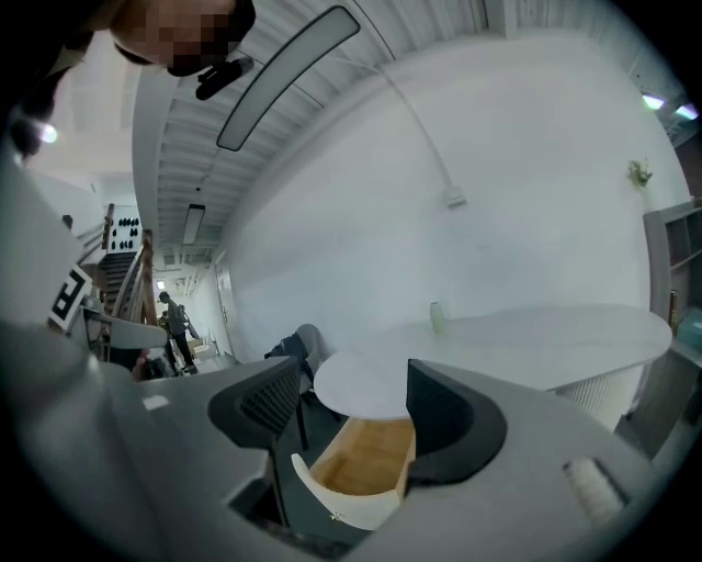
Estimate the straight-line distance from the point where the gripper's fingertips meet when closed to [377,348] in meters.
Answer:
0.613

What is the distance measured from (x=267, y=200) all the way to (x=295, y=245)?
738mm

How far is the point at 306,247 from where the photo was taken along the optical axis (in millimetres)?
1231

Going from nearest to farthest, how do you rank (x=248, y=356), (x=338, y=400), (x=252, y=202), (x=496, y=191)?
(x=338, y=400) < (x=496, y=191) < (x=252, y=202) < (x=248, y=356)

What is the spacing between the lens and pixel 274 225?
1.468m

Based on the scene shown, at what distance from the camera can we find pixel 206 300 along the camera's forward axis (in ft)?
11.787

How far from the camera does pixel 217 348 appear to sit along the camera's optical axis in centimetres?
349.8

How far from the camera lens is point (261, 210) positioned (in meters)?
1.605

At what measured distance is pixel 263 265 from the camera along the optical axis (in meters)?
1.629

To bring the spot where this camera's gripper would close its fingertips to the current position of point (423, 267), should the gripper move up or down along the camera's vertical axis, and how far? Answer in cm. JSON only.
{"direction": "up", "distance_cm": 9.5}

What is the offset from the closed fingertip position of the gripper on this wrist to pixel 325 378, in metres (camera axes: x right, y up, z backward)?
(-0.093, -0.287, -0.384)

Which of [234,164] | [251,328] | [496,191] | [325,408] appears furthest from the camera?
[251,328]

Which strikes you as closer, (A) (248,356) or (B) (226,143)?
(B) (226,143)

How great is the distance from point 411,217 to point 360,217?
31.0cm

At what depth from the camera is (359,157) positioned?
3.016 feet

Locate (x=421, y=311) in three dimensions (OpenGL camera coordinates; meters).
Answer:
(0.343, -0.184, -0.808)

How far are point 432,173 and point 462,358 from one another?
32.25 inches

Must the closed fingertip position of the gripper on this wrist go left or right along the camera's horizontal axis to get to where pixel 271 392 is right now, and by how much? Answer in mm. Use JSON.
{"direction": "left", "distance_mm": 32}

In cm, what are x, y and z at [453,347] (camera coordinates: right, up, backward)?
(33.7, -24.7, -49.2)

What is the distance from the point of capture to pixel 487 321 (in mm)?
584

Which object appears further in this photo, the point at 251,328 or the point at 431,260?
the point at 251,328

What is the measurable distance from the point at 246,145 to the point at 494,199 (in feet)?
6.662

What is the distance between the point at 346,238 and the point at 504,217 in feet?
2.808

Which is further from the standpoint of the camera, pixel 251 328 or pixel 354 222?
pixel 251 328

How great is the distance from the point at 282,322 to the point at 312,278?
25.83 inches

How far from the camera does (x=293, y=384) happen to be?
0.082 meters

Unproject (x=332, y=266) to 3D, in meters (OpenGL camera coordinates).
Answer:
(-0.152, 0.065, -1.103)
